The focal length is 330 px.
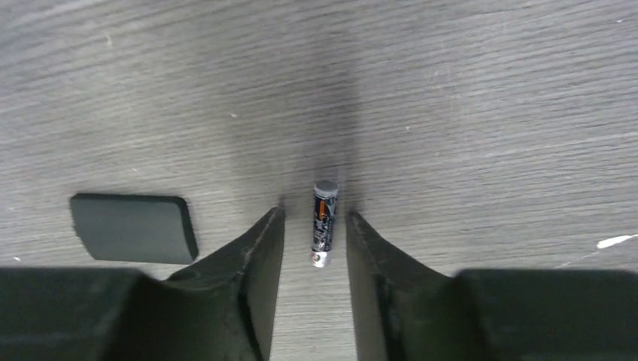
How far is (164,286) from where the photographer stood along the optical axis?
0.04 meters

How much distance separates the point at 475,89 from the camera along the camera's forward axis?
0.12m

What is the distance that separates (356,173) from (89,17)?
119 millimetres

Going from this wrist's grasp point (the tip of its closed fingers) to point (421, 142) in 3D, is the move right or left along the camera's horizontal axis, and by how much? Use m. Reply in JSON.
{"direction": "right", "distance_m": 0.044}

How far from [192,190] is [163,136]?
0.03m

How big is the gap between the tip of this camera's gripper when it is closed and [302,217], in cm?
0.7

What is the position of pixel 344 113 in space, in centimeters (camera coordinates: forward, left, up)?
(12.9, -0.9, 2.7)

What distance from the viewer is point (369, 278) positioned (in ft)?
0.27

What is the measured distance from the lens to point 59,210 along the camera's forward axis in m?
0.16

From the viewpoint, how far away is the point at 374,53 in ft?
0.39

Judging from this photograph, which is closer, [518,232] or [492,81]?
[492,81]

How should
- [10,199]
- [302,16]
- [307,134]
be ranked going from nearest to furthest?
1. [302,16]
2. [307,134]
3. [10,199]

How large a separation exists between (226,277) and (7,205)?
168 millimetres

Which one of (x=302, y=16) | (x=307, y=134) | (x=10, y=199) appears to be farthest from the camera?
(x=10, y=199)

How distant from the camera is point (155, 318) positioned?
41mm

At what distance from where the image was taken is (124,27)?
0.396 feet

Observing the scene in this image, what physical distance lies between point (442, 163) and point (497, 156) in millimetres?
22

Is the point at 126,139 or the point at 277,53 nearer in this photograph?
the point at 277,53

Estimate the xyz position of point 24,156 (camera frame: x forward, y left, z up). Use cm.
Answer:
(15.1, 13.9, 1.2)

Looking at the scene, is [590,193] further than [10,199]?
No

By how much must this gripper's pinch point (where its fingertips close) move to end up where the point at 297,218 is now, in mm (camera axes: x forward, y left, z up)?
(4, 8, -1)

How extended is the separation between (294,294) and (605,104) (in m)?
0.16

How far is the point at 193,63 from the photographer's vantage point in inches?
4.92

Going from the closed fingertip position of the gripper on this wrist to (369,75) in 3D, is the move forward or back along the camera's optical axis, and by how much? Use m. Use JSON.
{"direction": "back", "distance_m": 0.028}

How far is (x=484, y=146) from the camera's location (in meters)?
0.13

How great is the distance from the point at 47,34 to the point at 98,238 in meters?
0.09

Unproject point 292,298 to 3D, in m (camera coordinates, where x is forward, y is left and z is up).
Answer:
(0.178, 0.016, -0.064)
